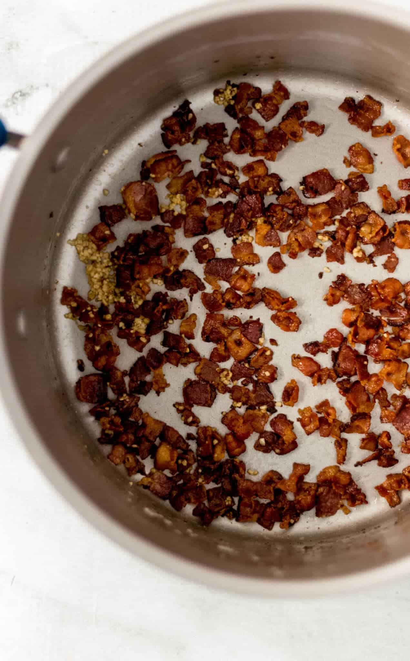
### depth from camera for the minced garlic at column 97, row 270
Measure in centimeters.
roughly 38.3 cm

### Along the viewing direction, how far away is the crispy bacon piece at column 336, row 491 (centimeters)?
roughly 38.2 cm

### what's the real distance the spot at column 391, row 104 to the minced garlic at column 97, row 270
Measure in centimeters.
roughly 17.0 cm

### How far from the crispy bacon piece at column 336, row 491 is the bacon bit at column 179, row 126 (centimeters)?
roughly 19.8 cm

